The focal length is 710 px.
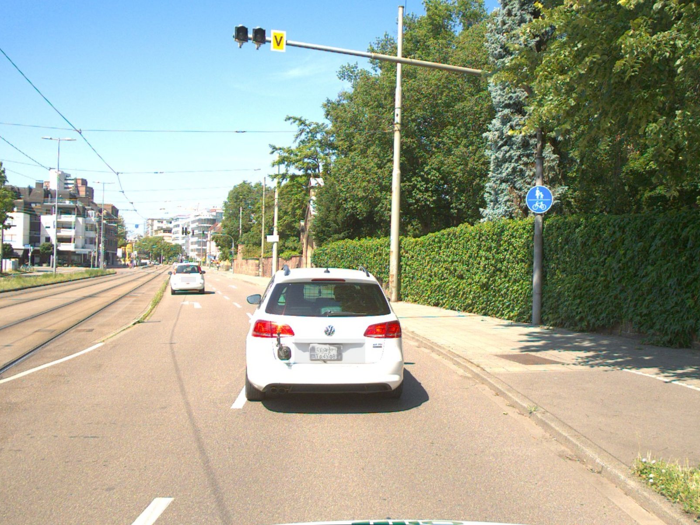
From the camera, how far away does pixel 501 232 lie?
18107 mm

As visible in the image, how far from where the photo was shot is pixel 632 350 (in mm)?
10731

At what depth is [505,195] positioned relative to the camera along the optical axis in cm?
2149

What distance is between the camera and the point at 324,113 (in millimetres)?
49471

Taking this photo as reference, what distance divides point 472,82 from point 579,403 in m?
5.10

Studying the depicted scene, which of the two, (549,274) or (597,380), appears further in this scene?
(549,274)

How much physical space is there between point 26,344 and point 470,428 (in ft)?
31.6

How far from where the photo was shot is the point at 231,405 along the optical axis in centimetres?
759

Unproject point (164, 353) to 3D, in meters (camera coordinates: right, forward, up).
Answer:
(-2.99, 11.49, -1.40)

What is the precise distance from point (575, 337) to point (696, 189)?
197 inches

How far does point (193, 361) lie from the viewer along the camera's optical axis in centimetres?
1101

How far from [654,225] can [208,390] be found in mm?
8579

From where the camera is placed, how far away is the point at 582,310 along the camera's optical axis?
14.6m

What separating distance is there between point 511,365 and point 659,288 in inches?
178

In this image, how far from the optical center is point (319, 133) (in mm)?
48618

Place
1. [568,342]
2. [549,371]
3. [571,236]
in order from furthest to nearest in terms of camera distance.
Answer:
1. [571,236]
2. [568,342]
3. [549,371]

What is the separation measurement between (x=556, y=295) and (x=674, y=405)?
28.9 ft

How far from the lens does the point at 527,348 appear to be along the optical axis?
11641mm

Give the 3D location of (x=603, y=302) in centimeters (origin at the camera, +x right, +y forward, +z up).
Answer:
(505, 1393, -77)

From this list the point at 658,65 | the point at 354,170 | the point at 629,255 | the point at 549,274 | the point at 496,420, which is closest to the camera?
the point at 496,420

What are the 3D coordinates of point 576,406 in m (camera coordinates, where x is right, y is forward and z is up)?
(2.25, 6.97, -1.37)

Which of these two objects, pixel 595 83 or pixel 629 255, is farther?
pixel 629 255

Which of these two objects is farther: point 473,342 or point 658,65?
point 473,342
